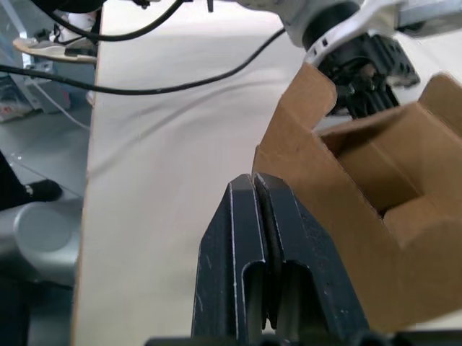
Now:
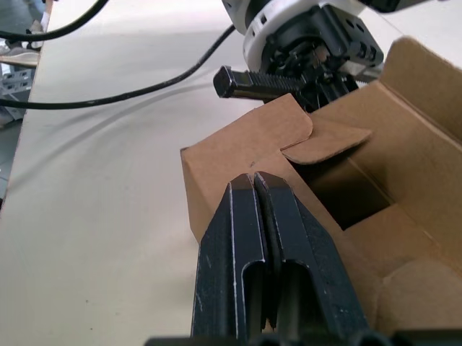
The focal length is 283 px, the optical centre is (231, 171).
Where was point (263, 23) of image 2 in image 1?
[325, 45]
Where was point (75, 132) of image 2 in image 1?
[142, 125]
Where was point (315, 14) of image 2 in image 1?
[366, 41]
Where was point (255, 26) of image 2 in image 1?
[318, 46]
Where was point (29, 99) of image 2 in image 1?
[98, 94]
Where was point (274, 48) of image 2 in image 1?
[333, 65]
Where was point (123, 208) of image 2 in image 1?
[191, 190]
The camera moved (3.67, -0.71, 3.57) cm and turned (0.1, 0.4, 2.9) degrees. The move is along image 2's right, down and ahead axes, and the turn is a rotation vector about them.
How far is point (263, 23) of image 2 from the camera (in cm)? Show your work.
In image 1: (325, 45)
Lens distortion: small
With the camera's turn undone = (325, 45) rotated by (-0.1, -0.4, -2.9) degrees = (316, 41)
Shift in x = 316 - 263 = 53 px
Pixels from centre = 316 - 231 = 85 px
Depth = (focal length * move right - pixels from centre * move ahead) / shift = (283 * 3.67 - 85 * 3.57) / 53 = (1038.61 - 303.45) / 53 = 735.16 / 53 = 13.9 cm
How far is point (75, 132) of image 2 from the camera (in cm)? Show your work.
In image 1: (142, 125)
Lens distortion: small
With the camera's turn undone = (142, 125) rotated by (-0.1, -0.4, -2.9) degrees = (138, 130)
Shift in x = 138 - 75 = 63 px
Pixels from centre = 138 - 231 = -93 px
Depth = (focal length * move right - pixels from centre * move ahead) / shift = (283 * 3.67 - (-93) * 3.57) / 63 = (1038.61 - (-332.01)) / 63 = 1370.62 / 63 = 21.8 cm
